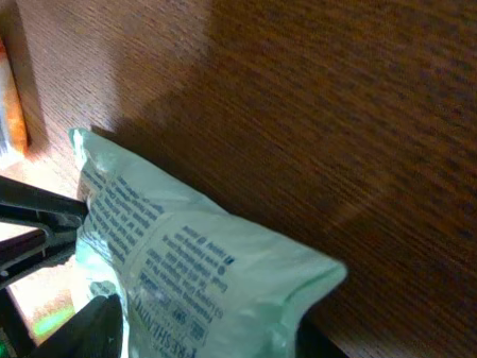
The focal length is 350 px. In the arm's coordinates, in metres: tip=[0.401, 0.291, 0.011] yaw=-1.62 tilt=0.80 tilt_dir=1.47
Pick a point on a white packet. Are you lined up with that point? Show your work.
White packet: pixel (217, 282)
Where the gripper would land if it went straight down: (188, 316)
Gap right in the image ~ 0.012 m
Gap up in the image ~ 0.020 m
Image right, in the arm's axes = (cos(yaw), sin(yaw)) = (cos(-1.62), sin(-1.62)) = (-0.049, -0.999)
Image up, in the arm's axes = (-sin(yaw), cos(yaw)) = (0.999, -0.049)
Move = gap right * image right + gap up * image up = 0.012 * (-0.049, -0.999) + 0.020 * (0.999, -0.049) = (0.019, -0.013) m
New position = tip + move = (0.401, 0.291) + (0.019, -0.013) = (0.420, 0.278) m
Distance to move = sqrt(0.019**2 + (-0.013)**2) = 0.023 m
Lined up (within 0.02 m)? 0.023 >= 0.02, so no
